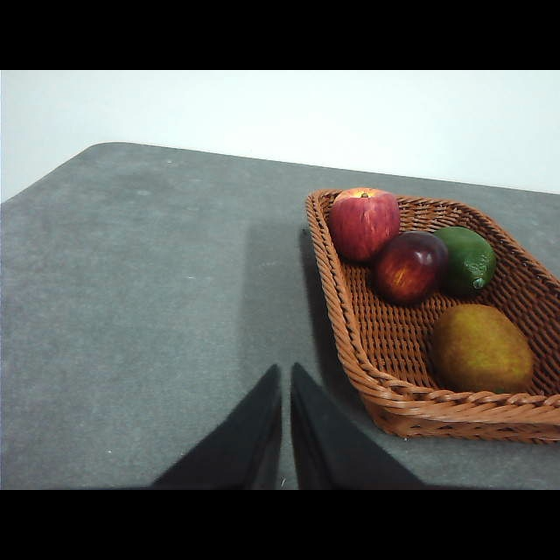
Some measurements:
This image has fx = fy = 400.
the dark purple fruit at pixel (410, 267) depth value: 0.325m.
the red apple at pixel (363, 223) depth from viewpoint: 0.369m.
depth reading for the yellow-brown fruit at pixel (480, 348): 0.260m.
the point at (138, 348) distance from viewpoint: 0.284m.
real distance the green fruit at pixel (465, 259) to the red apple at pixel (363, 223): 0.095m.
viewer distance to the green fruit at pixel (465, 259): 0.351m.
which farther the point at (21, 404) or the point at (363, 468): The point at (21, 404).
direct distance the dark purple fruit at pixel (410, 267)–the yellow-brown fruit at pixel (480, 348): 0.089m.
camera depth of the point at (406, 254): 0.327m.
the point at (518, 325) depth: 0.329m.
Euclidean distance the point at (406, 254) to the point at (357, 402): 0.131m.
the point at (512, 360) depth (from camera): 0.249m.
